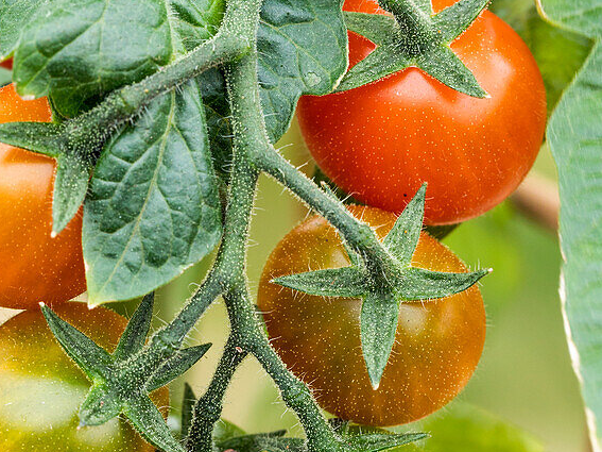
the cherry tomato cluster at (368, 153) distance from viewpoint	223 millimeters
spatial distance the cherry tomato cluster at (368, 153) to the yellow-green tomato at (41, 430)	55 millimeters
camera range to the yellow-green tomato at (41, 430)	208 millimeters
